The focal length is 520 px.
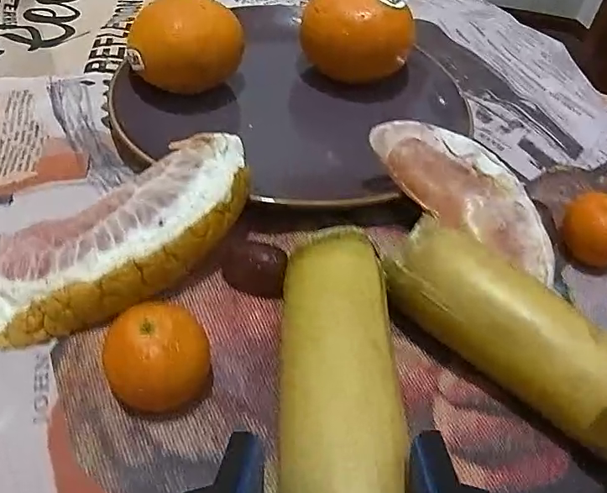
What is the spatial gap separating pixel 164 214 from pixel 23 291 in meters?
0.06

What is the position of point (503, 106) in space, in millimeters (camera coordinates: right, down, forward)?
(128, -95, 311)

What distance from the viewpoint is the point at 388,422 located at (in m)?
0.12

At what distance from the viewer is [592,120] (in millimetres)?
360

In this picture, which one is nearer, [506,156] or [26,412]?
[26,412]

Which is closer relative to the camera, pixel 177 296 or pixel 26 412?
pixel 26 412

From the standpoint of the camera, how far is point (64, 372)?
0.15 meters

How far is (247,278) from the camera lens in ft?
0.61

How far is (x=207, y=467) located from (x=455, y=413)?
82mm

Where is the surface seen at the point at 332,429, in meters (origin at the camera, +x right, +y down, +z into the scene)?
(0.006, 0.043, 0.116)

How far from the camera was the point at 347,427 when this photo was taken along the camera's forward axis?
0.12m

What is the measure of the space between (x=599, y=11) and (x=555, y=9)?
214mm

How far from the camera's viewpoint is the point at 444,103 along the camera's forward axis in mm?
283

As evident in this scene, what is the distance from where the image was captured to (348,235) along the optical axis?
17.6 centimetres

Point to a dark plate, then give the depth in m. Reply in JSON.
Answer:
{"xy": [290, 145], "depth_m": 0.254}

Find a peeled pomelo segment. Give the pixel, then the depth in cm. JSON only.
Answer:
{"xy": [467, 187], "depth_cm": 20.9}

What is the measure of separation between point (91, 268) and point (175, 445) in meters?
0.06

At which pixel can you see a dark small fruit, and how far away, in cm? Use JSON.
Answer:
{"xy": [257, 267], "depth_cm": 18.7}

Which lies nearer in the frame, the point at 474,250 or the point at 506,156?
the point at 474,250

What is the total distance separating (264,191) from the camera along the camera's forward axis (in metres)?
0.22
